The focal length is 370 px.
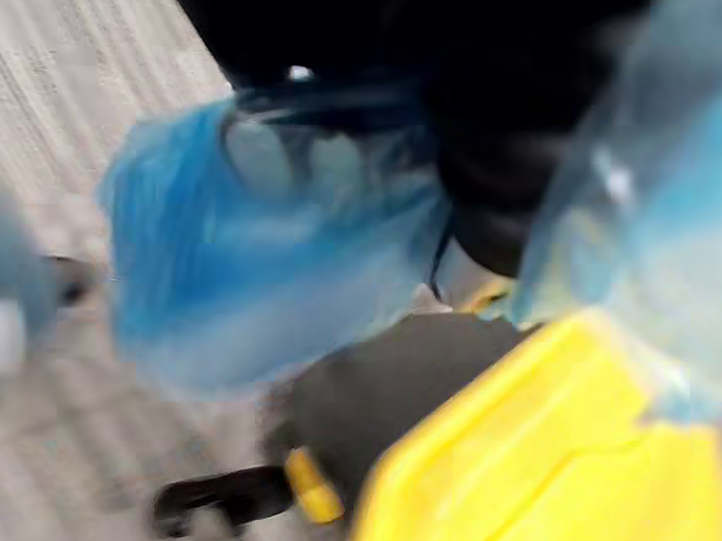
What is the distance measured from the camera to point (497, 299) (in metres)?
0.080

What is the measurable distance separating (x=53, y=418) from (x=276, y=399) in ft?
0.845

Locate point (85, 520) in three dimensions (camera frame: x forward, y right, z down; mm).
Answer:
(463, -328, 299)

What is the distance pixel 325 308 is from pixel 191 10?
0.064 meters

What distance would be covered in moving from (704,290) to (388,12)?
7.3 cm

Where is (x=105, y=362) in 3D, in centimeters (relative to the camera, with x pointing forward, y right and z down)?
(48.9, -31.8, 11.5)

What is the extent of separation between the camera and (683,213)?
0.054m

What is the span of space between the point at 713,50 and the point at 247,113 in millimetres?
73

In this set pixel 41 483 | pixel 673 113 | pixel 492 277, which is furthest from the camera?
pixel 41 483

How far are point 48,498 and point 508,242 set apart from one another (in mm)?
613

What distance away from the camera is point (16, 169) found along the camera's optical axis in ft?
1.558

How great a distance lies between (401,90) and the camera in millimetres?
64

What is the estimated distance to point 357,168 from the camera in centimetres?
7.7

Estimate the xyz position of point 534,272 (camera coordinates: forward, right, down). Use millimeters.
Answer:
(67, 32, 0)

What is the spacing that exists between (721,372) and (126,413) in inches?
22.75

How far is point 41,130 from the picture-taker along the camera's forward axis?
49.0 cm

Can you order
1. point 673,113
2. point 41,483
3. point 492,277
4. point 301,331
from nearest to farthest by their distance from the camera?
point 673,113
point 492,277
point 301,331
point 41,483

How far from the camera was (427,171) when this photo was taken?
0.074 m

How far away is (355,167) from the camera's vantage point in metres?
0.077

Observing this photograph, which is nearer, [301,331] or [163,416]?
[301,331]

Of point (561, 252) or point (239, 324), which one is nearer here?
point (561, 252)

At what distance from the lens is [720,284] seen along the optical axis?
6.5 cm

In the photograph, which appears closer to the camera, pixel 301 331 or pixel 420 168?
pixel 420 168
